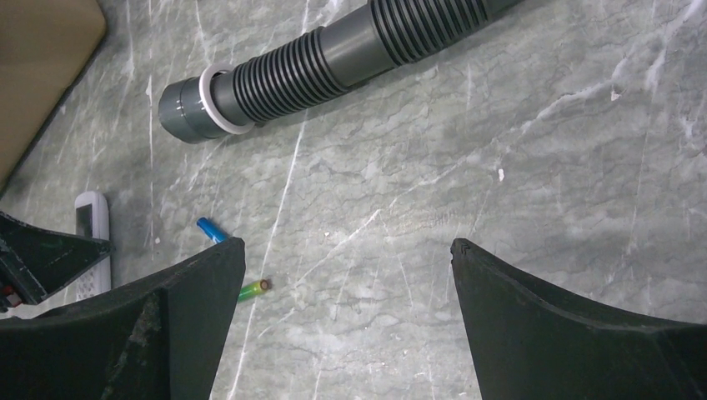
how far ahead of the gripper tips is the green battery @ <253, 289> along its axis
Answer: 4.9 centimetres.
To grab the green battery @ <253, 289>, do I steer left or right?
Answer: Left.
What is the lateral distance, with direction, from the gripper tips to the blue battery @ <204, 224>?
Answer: 13.3 centimetres to the left.
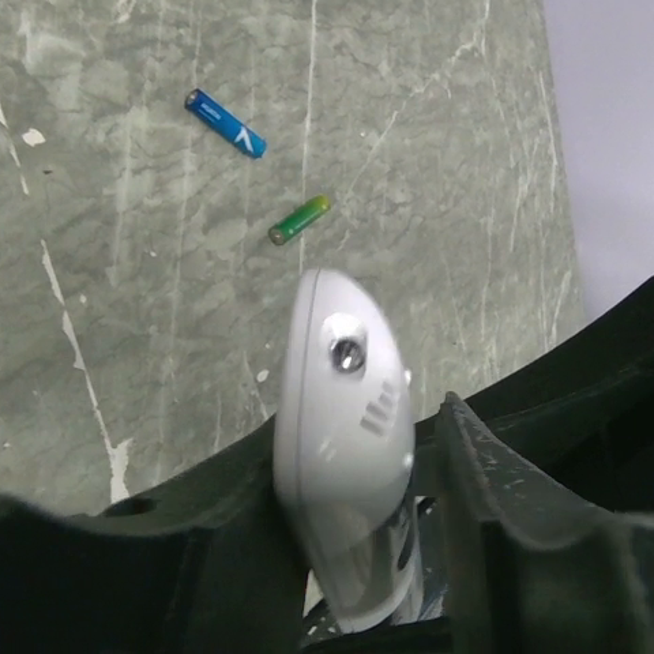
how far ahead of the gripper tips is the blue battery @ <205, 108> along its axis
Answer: 16.5 centimetres.
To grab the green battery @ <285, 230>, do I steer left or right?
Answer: Left.
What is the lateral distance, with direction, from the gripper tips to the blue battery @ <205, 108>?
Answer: 8.7 centimetres to the left.
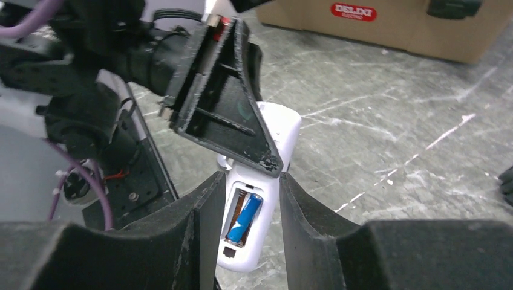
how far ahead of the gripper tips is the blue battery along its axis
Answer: 0.7 centimetres.
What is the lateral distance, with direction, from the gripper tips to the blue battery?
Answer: 0.6 centimetres to the left.
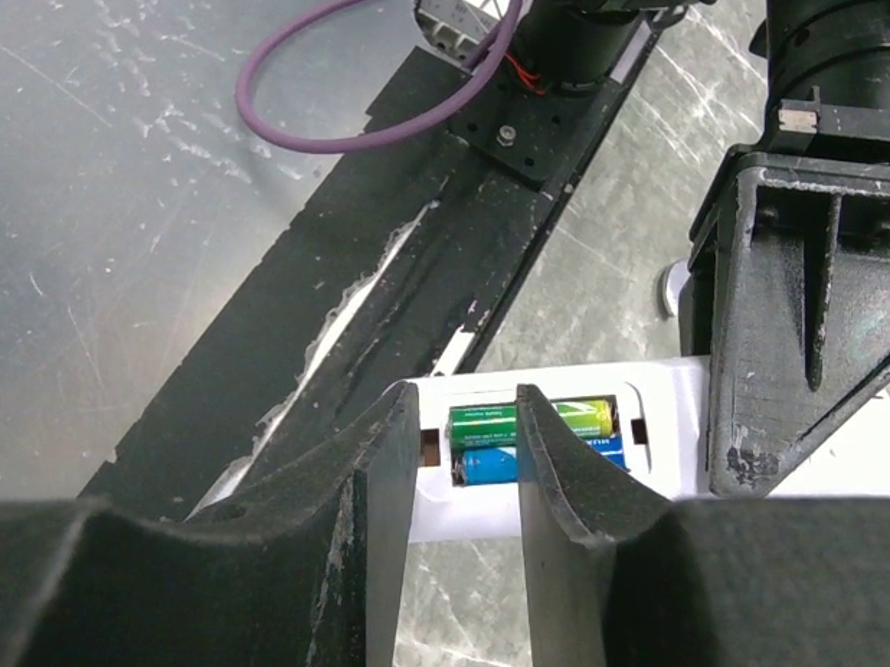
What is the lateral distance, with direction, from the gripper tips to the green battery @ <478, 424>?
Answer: 0.3 centimetres to the right.
